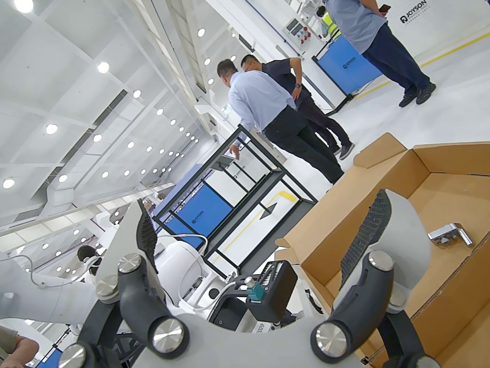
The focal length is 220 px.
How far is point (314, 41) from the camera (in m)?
3.968
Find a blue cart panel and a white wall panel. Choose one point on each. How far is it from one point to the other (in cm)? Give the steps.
Blue cart panel: at (349, 64), depth ≈ 385.6 cm
White wall panel: at (413, 13), depth ≈ 258.9 cm
Gap in the image plane ≈ 34.9 cm
Depth gap = 385.6 − 258.9 = 126.7 cm
Distance = √(gap in the image plane² + depth gap²) = √(34.9² + 126.7²) = 131.4 cm
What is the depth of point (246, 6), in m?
3.589
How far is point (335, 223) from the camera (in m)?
0.451
